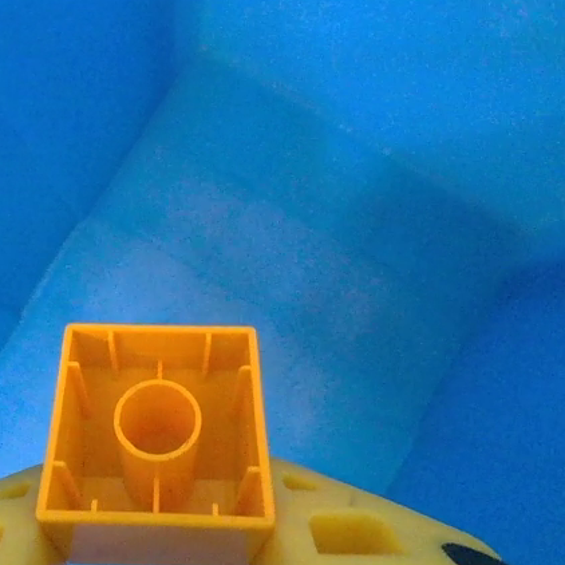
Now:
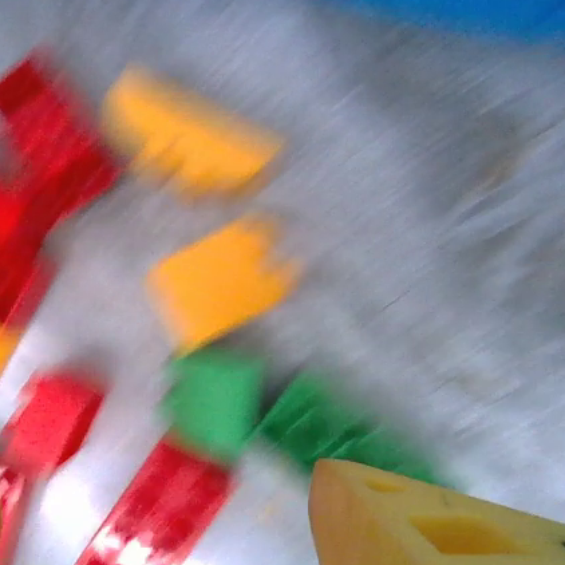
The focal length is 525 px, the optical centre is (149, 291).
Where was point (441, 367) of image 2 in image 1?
out of view
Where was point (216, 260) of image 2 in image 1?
out of view
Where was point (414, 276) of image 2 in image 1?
out of view
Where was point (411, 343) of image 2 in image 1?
out of view
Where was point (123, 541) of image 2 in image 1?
out of view
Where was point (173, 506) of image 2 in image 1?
out of view
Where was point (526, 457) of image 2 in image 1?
out of view
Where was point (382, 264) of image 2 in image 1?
out of view
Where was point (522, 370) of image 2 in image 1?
out of view
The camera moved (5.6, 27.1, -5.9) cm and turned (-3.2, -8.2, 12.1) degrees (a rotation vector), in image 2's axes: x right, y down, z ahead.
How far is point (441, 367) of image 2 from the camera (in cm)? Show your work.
Match in image 1: out of view, so can't triangulate
Estimated depth: about 19.1 cm
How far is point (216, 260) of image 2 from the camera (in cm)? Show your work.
Match in image 1: out of view, so can't triangulate
Estimated depth: about 17.8 cm
